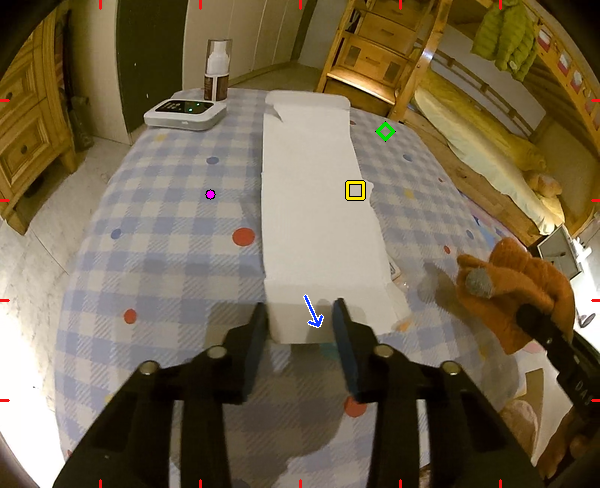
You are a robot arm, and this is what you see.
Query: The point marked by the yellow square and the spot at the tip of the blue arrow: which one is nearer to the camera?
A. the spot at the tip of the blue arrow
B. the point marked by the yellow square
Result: A. the spot at the tip of the blue arrow
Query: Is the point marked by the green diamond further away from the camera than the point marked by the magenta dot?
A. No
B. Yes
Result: B. Yes
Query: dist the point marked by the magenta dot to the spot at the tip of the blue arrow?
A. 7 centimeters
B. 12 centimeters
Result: B. 12 centimeters
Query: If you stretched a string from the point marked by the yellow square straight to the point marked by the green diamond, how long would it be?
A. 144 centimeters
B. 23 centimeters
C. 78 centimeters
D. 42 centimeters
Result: B. 23 centimeters
